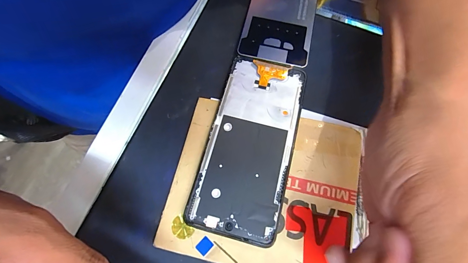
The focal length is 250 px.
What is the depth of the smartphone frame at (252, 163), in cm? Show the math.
Endpoints: (262, 65), (226, 237)
Actual size: about 15.8 cm
Size in the image = sqrt((262 - 226)^2 + (237 - 65)^2) = 176 px
Depth = focal length * actual size / size in the image = 250 * 15.8 / 176 = 22.4 cm
